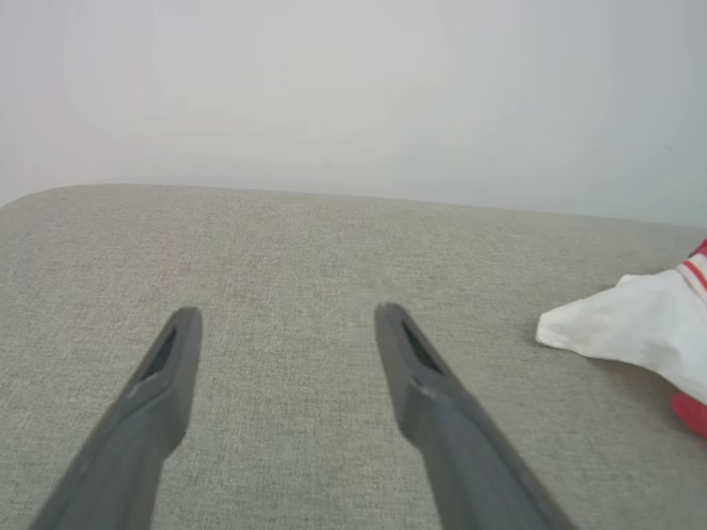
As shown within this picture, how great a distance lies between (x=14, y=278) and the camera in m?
0.282

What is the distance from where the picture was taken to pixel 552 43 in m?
0.489

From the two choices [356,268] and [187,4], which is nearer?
[356,268]

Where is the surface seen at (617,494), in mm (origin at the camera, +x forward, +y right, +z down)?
(205, 114, 99)

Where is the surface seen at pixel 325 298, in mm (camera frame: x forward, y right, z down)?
(285, -19, 22)

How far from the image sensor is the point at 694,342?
23.6 cm

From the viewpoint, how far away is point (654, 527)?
0.645 ft

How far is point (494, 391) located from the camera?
239mm

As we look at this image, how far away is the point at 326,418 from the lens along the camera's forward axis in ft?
0.711

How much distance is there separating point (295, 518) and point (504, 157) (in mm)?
499

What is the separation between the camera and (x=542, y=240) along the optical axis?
370 millimetres

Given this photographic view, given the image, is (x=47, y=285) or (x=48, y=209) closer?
(x=47, y=285)

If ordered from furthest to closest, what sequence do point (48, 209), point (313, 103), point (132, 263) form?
point (313, 103) → point (48, 209) → point (132, 263)

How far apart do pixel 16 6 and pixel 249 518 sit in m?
0.557

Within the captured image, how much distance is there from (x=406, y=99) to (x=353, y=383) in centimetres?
38.2

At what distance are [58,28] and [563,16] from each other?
0.545 meters

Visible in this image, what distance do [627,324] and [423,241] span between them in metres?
0.144

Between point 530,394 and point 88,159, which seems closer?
point 530,394

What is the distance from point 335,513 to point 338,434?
35 millimetres

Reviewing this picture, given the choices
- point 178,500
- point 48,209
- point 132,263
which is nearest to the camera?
point 178,500

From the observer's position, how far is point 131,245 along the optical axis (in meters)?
0.323

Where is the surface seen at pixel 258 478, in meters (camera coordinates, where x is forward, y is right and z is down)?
(0.191, -0.042, 0.095)

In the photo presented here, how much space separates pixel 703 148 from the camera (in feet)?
1.899
